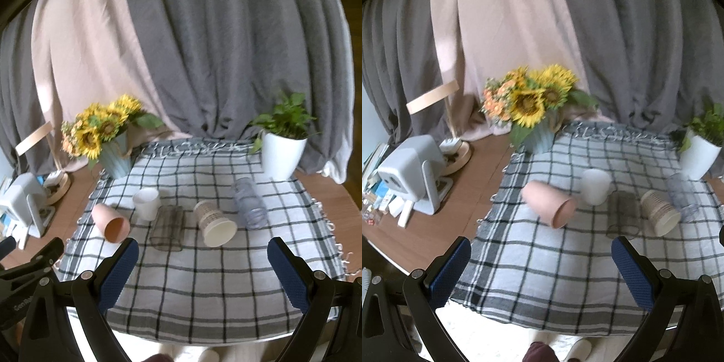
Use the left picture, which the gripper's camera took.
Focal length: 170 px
- Is it the paper cup located at 215,222 or the blue vase located at 116,160 that's farther from the camera?
- the blue vase
- What's the physical length of the paper cup located at 215,222, in cm?
- roughly 10.4 cm
- For a two-finger grasp, how wide is the paper cup located at 215,222, in cm?
- roughly 6.4 cm
- How far from the wooden table located at 336,211 is the checked cloth located at 205,278, in cm?
- roughly 42.4 cm
- Which one is more distant from the lens: the checked cloth located at 205,278 or the white cup located at 146,203?
- the white cup
